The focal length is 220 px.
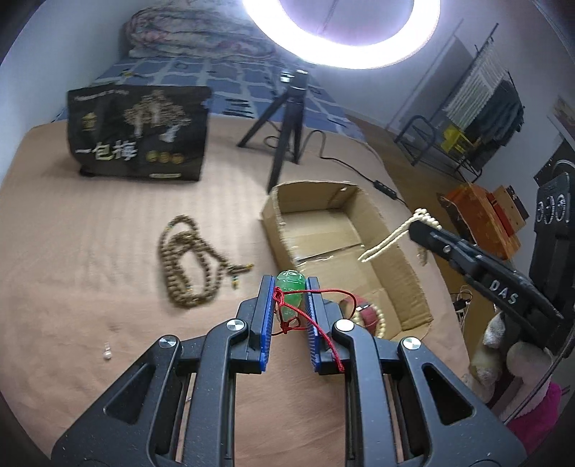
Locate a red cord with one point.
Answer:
(323, 334)

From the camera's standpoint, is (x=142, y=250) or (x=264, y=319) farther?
(x=142, y=250)

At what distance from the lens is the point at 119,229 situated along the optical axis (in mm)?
227

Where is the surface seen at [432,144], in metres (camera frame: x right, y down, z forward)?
(1.163, -0.665, 1.425)

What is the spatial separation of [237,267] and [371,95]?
191.6 cm

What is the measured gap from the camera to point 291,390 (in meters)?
0.198

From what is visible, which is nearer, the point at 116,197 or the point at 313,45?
the point at 313,45

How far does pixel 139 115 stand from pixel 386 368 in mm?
337

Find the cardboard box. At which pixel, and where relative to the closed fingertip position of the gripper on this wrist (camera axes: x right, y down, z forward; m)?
(403,266), offset (0.171, 0.024, 0.166)

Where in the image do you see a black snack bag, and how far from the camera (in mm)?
(138, 133), 230 mm

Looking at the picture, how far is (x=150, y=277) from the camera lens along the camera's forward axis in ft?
0.703

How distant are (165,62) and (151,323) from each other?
0.908 m

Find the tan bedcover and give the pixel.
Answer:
(90,252)

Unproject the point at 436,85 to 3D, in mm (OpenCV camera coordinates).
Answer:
(1424, -1367, 1448)

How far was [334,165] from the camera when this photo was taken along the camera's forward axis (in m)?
0.480

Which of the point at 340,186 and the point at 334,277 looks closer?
the point at 334,277

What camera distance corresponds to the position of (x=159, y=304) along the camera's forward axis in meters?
0.202

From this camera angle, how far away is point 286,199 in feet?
1.012

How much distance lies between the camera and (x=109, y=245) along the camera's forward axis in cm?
21.0

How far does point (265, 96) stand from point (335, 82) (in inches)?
45.23

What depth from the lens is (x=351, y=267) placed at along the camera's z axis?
32.2 centimetres
